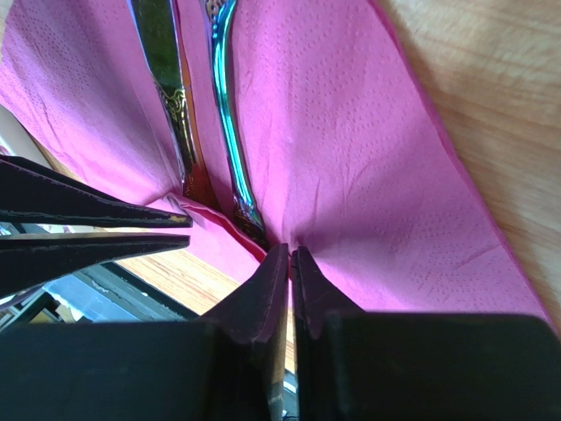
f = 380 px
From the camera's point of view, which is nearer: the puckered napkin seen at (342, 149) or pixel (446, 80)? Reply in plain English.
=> Pixel (446, 80), it seems.
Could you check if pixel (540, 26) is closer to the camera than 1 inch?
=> no
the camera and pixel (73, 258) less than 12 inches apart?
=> yes
